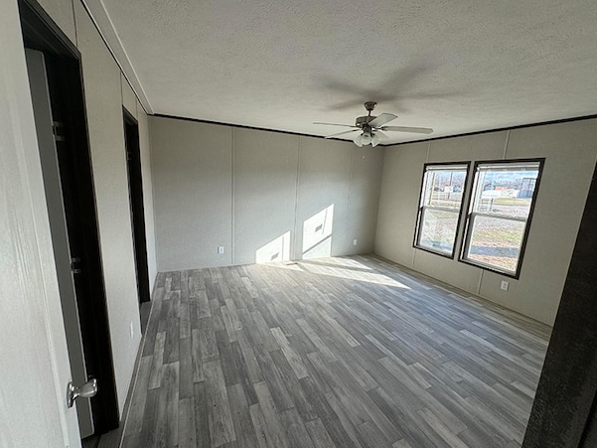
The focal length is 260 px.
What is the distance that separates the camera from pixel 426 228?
192 inches

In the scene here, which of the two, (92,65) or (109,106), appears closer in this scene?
(92,65)

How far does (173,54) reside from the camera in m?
1.87

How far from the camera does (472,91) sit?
2308 mm

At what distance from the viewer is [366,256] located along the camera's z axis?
5843mm

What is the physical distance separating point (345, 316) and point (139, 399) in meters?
2.18

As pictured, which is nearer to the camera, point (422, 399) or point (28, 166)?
point (28, 166)

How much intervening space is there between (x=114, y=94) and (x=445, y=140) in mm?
4518

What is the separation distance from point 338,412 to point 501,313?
2.91 meters

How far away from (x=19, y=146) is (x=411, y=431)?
238 cm

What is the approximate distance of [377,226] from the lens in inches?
236

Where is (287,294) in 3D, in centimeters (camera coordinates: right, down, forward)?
(-16, 101, 375)

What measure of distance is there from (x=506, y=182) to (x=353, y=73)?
2988mm

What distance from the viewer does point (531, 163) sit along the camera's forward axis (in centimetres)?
336

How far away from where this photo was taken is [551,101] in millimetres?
2469

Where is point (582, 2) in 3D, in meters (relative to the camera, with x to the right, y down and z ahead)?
(1.28, -1.00, 1.21)

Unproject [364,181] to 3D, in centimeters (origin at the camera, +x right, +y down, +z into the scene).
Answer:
(140, -91, 565)

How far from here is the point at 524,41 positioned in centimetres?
152

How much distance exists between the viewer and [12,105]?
531 mm

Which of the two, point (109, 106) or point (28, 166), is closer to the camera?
point (28, 166)

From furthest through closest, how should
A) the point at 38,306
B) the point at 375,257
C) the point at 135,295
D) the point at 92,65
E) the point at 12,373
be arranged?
the point at 375,257 > the point at 135,295 > the point at 92,65 > the point at 38,306 > the point at 12,373

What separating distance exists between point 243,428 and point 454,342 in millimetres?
2299

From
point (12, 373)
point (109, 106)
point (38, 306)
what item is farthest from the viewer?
point (109, 106)
